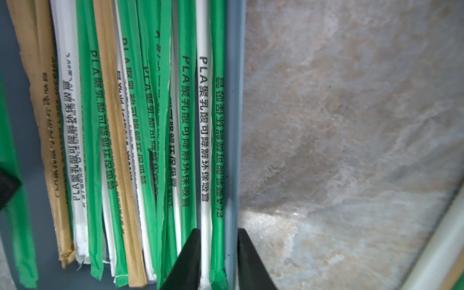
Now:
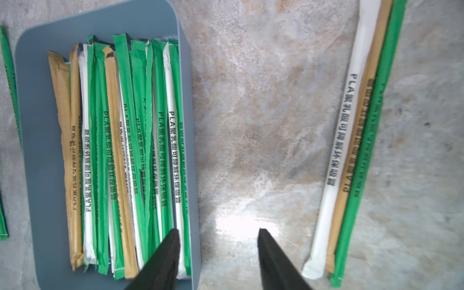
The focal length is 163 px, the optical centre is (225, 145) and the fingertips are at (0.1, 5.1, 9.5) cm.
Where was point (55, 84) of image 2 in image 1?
[11, 1]
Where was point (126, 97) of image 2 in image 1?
[126, 27]
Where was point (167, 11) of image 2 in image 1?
out of view
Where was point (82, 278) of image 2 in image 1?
[74, 280]
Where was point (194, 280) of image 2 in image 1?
out of view
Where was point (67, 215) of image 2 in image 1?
[49, 201]
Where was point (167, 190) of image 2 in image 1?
[190, 183]
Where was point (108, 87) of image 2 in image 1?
[97, 7]
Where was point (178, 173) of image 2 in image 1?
[209, 159]
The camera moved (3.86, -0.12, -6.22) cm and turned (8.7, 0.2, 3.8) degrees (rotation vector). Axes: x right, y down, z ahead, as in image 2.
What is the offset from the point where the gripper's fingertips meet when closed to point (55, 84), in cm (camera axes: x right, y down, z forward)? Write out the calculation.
In image 1: (11, 1)
Lens distortion: small
Without the rotation = (11, 1) rotated by (-8.7, -0.2, -3.8) degrees = (24, 52)
Disparity in y = 52 − 84 = -32 px
Pixels from centre = 52 − 145 = -93 px
Depth = (focal length × move down − pixels from centre × move ahead) ÷ disparity = (163 × (-0.12) − (-93) × (-6.22)) ÷ (-32) = (-19.56 − 578.46) ÷ (-32) = -598.02 ÷ (-32) = 18.7 cm
Right of the camera ≈ -19.5 cm
Down from the camera ≈ -6.5 cm
From the fingertips = (right, down, depth) − fingertips = (-19.5, -6.5, 18.7) − (0.1, 5.1, 9.5) = (-19.6, -11.6, 9.2) cm
If I closed now, would that point be between the fingertips? no
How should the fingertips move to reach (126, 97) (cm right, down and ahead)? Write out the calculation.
In image 1: (126, 27)
Lens distortion: small
Without the rotation = (126, 27) rotated by (-8.7, -0.2, -3.8) degrees = (128, 67)
Disparity in y = 67 − 97 = -30 px
Pixels from centre = 67 − 145 = -78 px
Depth = (focal length × move down − pixels from centre × move ahead) ÷ disparity = (163 × (-0.12) − (-78) × (-6.22)) ÷ (-30) = (-19.56 − 485.16) ÷ (-30) = -504.72 ÷ (-30) = 16.8 cm
Right of the camera ≈ -10.2 cm
Down from the camera ≈ -4.6 cm
From the fingertips = (right, down, depth) − fingertips = (-10.2, -4.6, 16.8) − (0.1, 5.1, 9.5) = (-10.3, -9.7, 7.3) cm
If I closed now, would that point be between the fingertips? no
